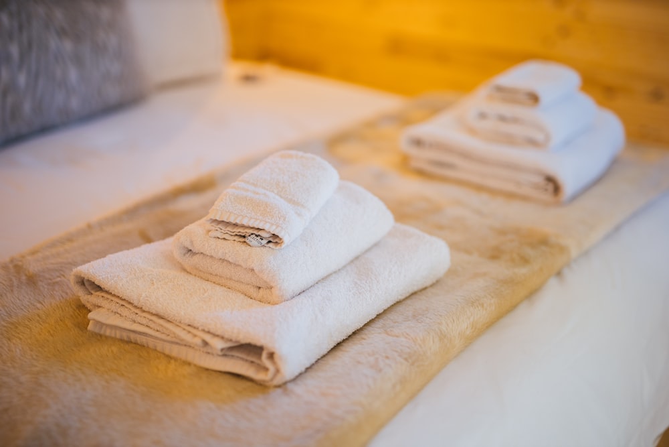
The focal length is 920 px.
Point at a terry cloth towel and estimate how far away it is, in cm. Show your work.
Position in the image: (243, 320)
Edges: (90, 317), (446, 269)
Size in pixels = sqrt((446 - 90)^2 + (317 - 269)^2) = 359 px
True size ≈ 36.2 cm
Depth = focal length * true size / size in pixels = 920 * 36.2 / 359 = 92.8 cm
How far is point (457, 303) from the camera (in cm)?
98.7
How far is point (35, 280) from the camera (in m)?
1.023
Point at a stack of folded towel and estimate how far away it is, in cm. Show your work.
Position in the image: (265, 274)
Edges: (88, 317), (439, 239)
Size in pixels = sqrt((439 - 88)^2 + (317 - 239)^2) = 360 px
True size ≈ 36.8 cm
Depth = focal length * true size / size in pixels = 920 * 36.8 / 360 = 94.0 cm
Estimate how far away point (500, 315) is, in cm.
101.4
